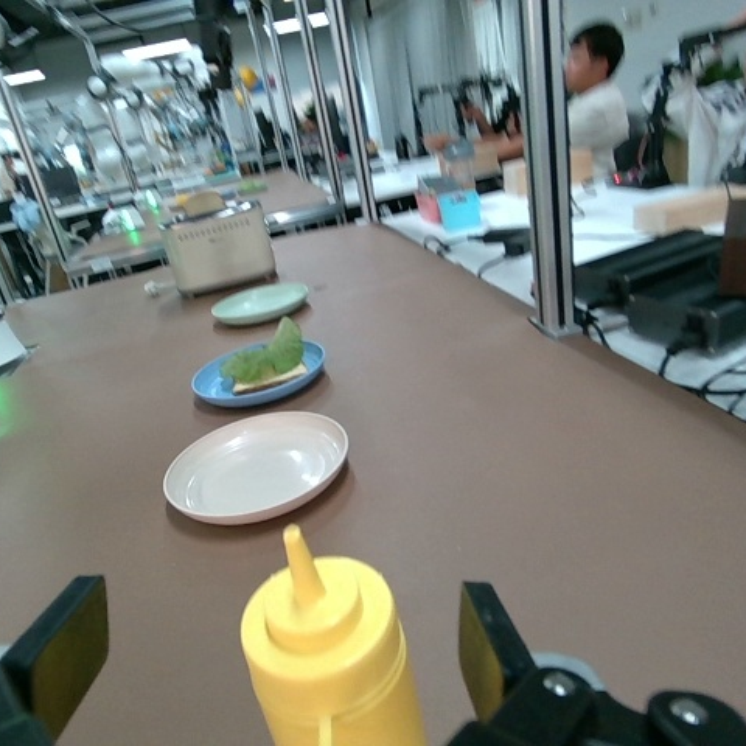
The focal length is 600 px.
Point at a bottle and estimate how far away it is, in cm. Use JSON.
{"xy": [322, 636], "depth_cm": 20.1}
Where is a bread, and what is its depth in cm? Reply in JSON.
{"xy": [299, 372], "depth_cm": 84.4}
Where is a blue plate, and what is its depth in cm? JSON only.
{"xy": [209, 384], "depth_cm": 87.2}
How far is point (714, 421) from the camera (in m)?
0.57
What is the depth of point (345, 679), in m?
0.20
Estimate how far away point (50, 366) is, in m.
1.17
